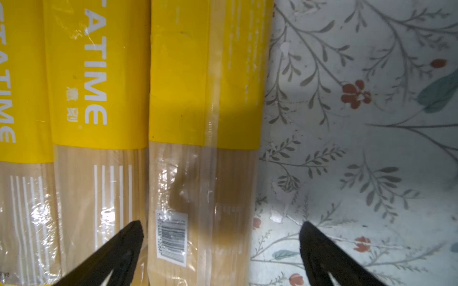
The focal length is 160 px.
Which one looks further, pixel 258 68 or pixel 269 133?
pixel 269 133

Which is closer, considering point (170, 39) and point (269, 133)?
point (170, 39)

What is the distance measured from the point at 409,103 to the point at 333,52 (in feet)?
0.192

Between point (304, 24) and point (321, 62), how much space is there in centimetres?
2.8

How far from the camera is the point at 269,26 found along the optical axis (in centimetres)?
10.0

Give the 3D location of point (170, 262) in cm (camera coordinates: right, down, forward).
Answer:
(-3.7, 8.6, 11.9)

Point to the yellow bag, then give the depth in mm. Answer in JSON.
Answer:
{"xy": [198, 86], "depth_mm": 100}

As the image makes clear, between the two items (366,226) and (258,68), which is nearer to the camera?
(258,68)

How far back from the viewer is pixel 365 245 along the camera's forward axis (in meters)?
0.120

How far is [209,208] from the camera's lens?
0.107m

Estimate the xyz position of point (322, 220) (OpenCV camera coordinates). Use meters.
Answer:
(0.078, 0.058, 0.123)

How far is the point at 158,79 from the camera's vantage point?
0.347 ft

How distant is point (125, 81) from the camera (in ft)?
0.349

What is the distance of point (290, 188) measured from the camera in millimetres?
124

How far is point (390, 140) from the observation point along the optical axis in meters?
0.110

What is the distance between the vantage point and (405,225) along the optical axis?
11.5 centimetres

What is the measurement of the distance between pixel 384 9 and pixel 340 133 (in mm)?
78

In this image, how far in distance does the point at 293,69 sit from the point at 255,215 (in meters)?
0.109
